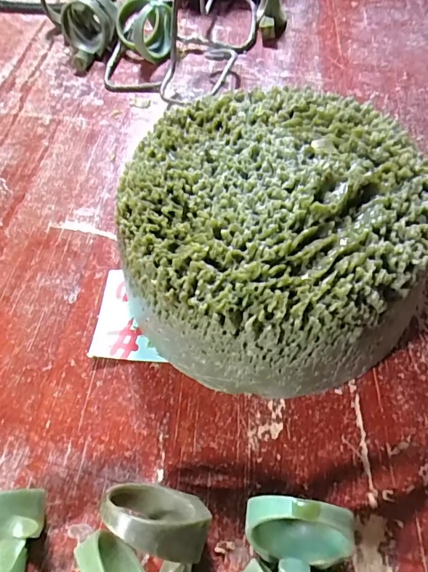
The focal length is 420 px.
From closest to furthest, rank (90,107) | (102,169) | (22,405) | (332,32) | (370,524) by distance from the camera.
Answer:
(370,524) → (22,405) → (102,169) → (90,107) → (332,32)

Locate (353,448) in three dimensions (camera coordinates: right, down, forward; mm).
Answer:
(43, 50, 132)

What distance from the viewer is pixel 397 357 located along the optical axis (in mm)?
145

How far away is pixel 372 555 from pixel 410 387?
0.168ft

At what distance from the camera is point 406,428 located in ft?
0.440

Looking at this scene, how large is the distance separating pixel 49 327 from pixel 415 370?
0.132m

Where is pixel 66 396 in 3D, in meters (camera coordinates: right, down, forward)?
(-0.051, 0.038, 0.145)

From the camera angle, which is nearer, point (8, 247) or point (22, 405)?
point (22, 405)

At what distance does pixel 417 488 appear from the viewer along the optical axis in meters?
0.125

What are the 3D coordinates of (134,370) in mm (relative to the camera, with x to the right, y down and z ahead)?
(-28, 30, 149)

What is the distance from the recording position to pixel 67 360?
15.2 cm

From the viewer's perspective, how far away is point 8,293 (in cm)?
16.8

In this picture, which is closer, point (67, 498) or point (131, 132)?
point (67, 498)

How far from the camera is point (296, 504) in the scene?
10.1cm

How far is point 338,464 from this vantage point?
130mm

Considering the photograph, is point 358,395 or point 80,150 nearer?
point 358,395

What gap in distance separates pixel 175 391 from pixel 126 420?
0.060 feet

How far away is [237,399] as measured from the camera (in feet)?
0.463

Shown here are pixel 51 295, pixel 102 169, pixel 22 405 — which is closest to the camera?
pixel 22 405

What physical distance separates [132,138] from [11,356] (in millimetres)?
117

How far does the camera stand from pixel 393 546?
0.119 m

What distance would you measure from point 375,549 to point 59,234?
159mm

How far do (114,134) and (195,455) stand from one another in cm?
15.6
